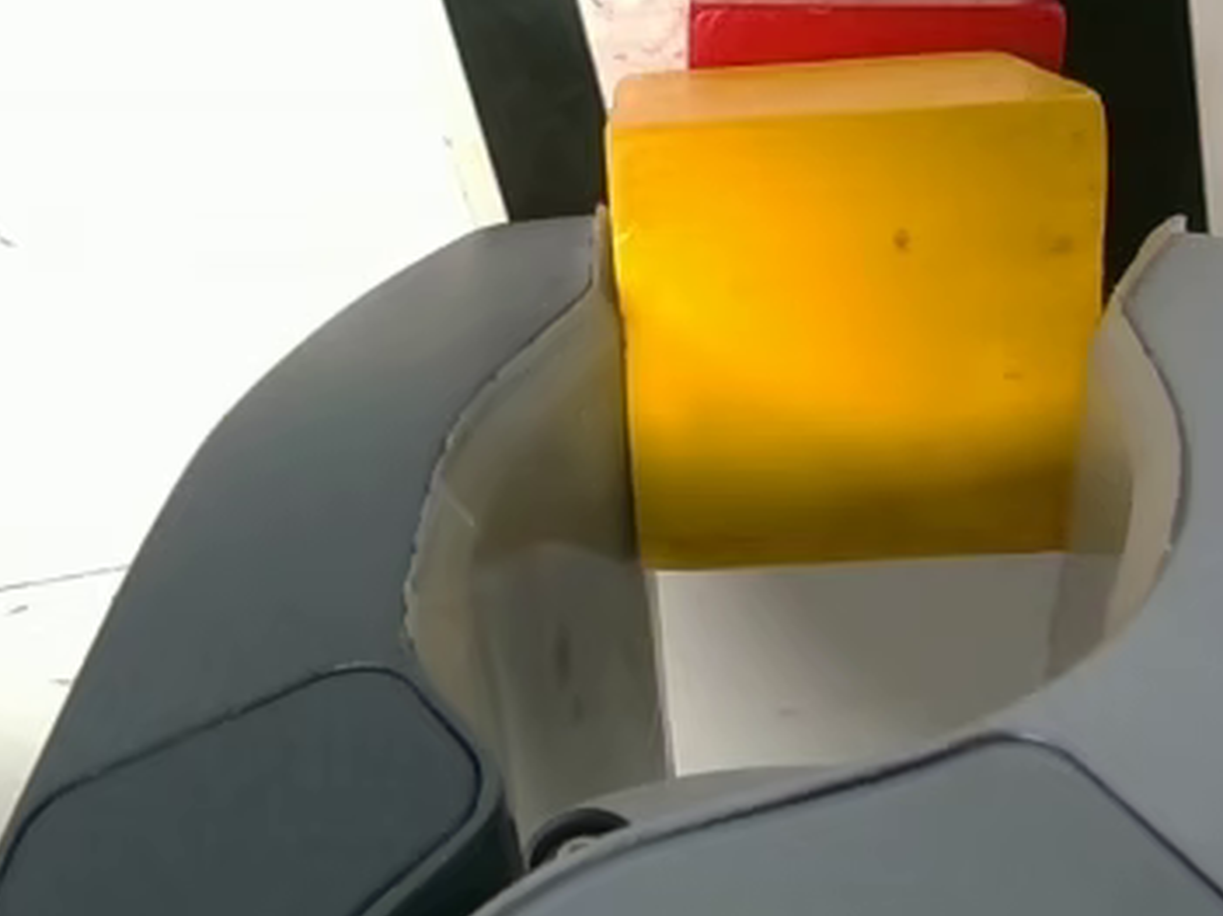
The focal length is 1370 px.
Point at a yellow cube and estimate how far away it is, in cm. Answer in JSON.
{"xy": [806, 395], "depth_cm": 11.1}
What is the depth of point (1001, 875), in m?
0.06
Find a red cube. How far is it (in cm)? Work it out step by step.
Pixel: (768, 1)
Edges: (691, 8), (1060, 8)
Size in the image = 1060 − 691 = 369 px
Real size ≈ 4.0 cm
Distance from the camera = focal length × real size ÷ size in the image = 1370 × 4.0 ÷ 369 = 14.9 cm
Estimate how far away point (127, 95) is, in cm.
19.4
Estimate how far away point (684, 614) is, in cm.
22.6
